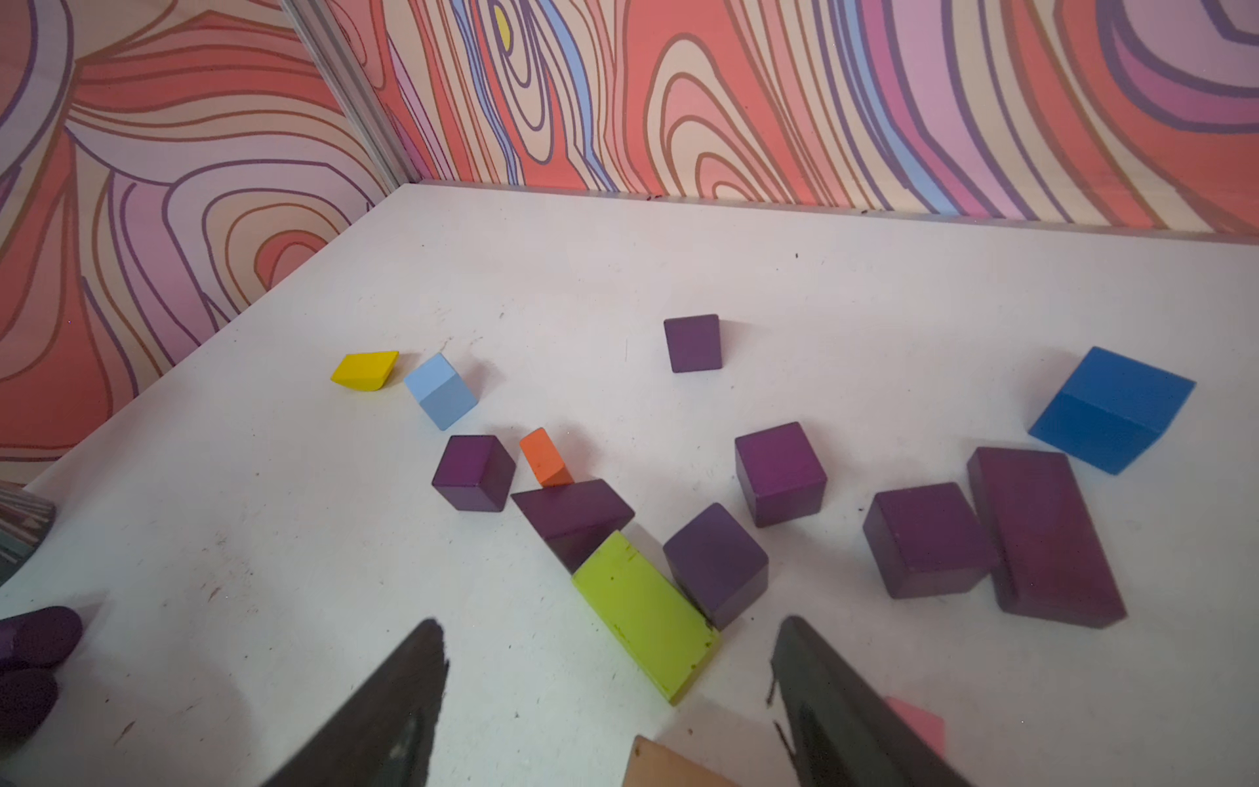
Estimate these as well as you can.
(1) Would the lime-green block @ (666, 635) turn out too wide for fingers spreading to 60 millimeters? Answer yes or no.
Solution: No
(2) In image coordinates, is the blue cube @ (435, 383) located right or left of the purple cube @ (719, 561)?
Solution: Left
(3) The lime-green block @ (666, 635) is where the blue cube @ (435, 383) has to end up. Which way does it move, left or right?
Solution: Right
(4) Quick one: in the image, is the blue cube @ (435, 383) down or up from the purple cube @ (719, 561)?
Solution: Up
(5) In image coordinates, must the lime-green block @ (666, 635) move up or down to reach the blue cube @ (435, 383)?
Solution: Up
